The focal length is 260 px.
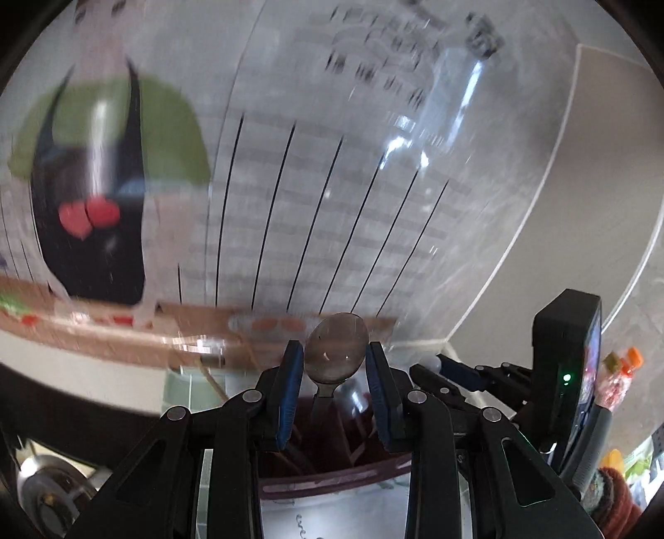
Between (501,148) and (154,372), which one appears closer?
(501,148)

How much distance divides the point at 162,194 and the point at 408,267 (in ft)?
0.878

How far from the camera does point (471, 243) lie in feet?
0.970

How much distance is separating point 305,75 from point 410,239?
194mm

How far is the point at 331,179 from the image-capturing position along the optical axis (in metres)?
0.204

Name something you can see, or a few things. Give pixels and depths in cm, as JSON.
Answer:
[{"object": "silver-grey spoon", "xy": [336, 348], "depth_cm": 12.9}]

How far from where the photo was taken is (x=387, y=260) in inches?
10.90

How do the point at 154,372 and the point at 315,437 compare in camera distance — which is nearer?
the point at 315,437

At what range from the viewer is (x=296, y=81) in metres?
0.145

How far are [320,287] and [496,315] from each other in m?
0.285

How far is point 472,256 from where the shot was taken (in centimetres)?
31.3

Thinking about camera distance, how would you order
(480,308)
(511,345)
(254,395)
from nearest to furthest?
(254,395)
(511,345)
(480,308)

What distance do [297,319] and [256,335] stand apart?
5.5cm

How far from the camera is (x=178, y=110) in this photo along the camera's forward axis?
132mm

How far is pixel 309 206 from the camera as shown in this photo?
0.705ft

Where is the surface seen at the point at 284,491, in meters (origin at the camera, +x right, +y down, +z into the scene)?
(-0.036, 0.160, 0.141)

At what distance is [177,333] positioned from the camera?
26.1cm

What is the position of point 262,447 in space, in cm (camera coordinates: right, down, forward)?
(-2.2, 5.3, 6.6)
